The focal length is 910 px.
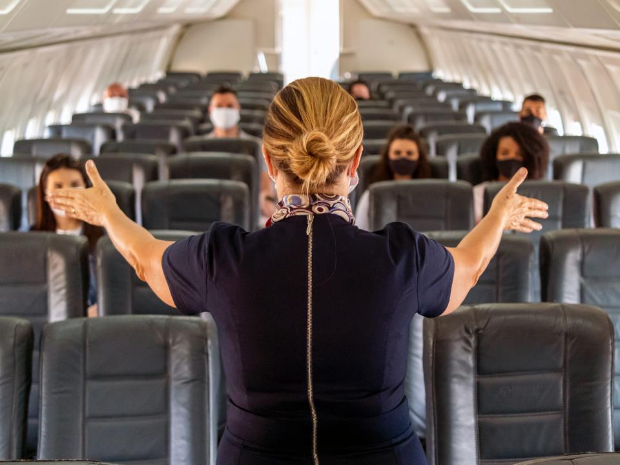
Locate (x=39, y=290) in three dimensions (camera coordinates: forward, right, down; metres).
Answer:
(3.68, -1.09, 0.24)

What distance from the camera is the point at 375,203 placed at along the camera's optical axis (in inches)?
192

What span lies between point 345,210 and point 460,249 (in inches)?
12.3

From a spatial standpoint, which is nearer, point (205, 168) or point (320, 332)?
point (320, 332)

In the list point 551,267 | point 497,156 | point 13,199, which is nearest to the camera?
point 551,267

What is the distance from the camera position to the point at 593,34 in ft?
26.4

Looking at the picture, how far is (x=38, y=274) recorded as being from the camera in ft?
12.1

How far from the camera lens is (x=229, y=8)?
77.3ft

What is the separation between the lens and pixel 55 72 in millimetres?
13422

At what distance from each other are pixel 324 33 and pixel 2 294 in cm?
2037

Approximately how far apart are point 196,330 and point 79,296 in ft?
3.52

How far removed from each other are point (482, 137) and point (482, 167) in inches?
65.0

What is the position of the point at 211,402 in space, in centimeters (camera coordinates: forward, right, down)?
(281, -30, 52)

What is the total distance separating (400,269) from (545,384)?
111cm

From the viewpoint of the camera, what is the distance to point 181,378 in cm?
279

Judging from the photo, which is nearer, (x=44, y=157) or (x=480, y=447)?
(x=480, y=447)

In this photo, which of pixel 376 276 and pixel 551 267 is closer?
pixel 376 276

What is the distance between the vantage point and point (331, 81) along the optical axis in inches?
80.2

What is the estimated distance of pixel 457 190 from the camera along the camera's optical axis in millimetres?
5020

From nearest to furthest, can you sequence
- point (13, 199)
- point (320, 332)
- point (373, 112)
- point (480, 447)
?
point (320, 332) → point (480, 447) → point (13, 199) → point (373, 112)

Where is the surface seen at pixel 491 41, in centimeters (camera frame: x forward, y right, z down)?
(1599, 319, -336)

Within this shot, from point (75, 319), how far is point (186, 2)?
14477mm

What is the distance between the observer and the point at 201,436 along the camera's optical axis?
279 cm
